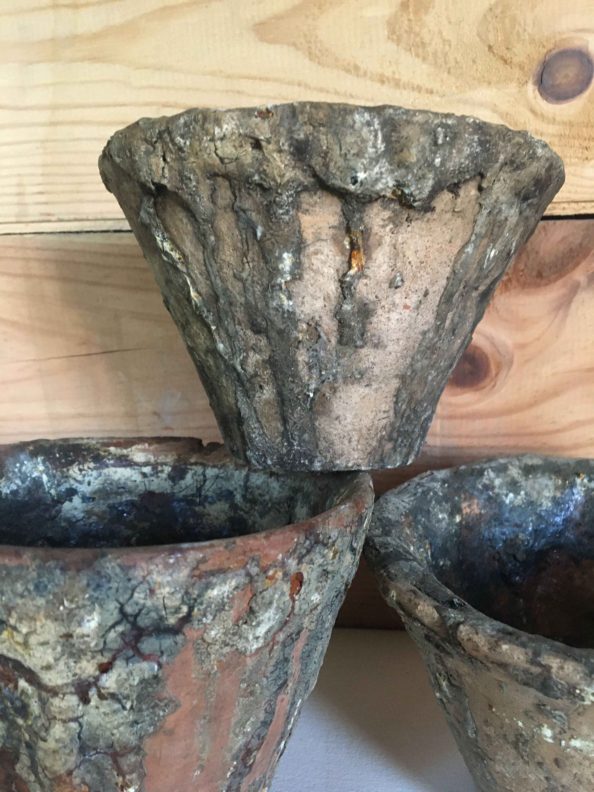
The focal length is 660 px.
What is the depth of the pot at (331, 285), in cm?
22.2
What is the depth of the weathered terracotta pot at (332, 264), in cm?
22.2
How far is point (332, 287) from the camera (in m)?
0.17
